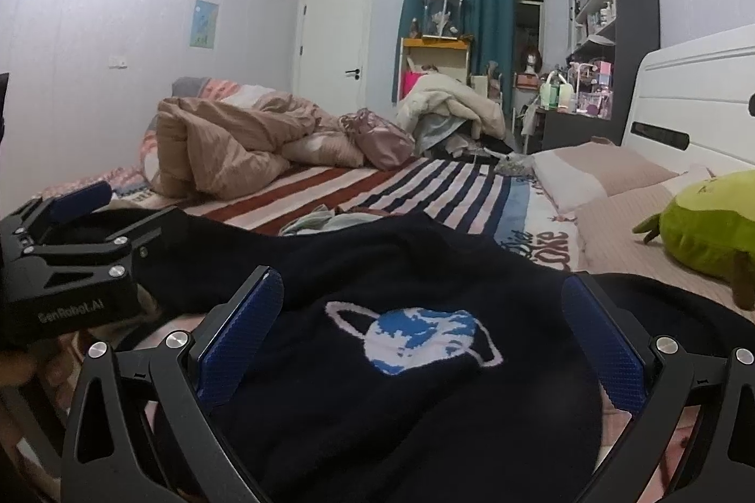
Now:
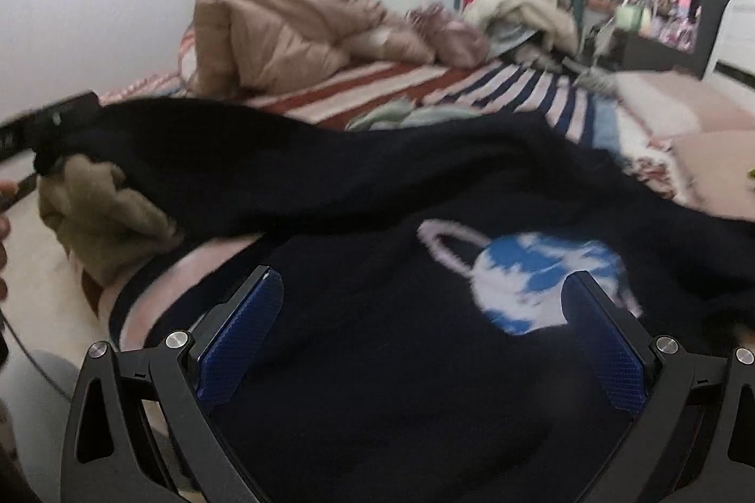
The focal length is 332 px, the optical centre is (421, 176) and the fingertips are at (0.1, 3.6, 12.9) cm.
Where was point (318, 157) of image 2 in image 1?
[255, 256]
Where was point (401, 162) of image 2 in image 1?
[314, 260]
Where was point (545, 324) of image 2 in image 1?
[410, 367]
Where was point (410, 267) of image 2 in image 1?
[318, 334]
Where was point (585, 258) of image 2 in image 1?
[451, 322]
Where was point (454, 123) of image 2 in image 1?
[352, 227]
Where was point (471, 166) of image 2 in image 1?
[361, 260]
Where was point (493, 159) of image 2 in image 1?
[378, 253]
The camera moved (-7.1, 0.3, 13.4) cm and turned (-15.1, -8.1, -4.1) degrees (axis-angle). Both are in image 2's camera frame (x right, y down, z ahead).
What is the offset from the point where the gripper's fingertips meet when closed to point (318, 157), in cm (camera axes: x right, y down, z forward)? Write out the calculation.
In image 1: (255, 256)
Lens distortion: too large to triangulate
Estimated depth ≈ 34.2 cm
Right of the camera ≈ -11.0 cm
Down from the camera ≈ -2.1 cm
From the fingertips = (right, down, depth) - fingertips = (-11.0, -2.1, 34.2) - (0.1, 3.6, 12.9) = (-11.1, -5.7, 21.3) cm
Between the fingers? no
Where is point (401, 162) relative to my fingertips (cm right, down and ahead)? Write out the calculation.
In image 1: (314, 260)
Lens distortion: too large to triangulate
Estimated depth ≈ 33.0 cm
Right of the camera = (x - centre x) × depth / focal length = (401 - 421) × 33.0 / 332 = -2.0 cm
Down from the camera = (y - centre y) × depth / focal length = (162 - 176) × 33.0 / 332 = -1.4 cm
From the fingertips = (right, down, depth) - fingertips = (-2.0, -1.4, 33.0) - (0.1, 3.6, 12.9) = (-2.1, -5.0, 20.1) cm
Between the fingers? no
